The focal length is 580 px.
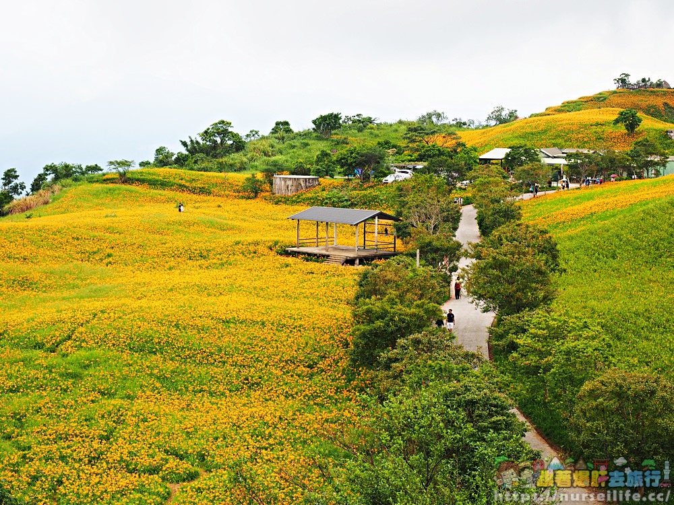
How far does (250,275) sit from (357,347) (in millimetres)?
14202

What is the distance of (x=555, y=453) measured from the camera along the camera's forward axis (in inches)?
640

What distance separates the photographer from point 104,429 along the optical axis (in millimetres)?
18094

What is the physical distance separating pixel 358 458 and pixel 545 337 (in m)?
8.90

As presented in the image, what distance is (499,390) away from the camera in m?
15.8

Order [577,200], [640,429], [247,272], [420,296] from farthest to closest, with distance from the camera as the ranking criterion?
[577,200] → [247,272] → [420,296] → [640,429]

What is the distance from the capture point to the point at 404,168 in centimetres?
7450

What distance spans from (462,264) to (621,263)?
945 centimetres

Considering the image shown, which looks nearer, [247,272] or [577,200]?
[247,272]

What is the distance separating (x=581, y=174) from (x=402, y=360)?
170ft

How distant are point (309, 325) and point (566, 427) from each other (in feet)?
39.4

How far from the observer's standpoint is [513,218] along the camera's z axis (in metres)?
39.5

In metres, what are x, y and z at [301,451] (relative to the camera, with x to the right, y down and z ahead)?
(-1.02, 5.75, 16.88)

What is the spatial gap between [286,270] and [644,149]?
1706 inches

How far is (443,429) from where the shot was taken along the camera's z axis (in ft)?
40.1

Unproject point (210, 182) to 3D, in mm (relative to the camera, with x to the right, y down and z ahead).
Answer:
(-14395, -8023, 66625)

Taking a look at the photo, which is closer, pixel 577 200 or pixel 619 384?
pixel 619 384

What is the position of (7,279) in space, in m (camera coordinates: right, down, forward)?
(-17.71, 1.43, 31.47)

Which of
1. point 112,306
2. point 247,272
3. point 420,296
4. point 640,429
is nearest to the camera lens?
point 640,429

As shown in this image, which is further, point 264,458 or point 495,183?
point 495,183

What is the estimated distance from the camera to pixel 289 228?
161ft

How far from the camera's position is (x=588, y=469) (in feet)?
49.2

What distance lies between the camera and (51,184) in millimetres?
68250
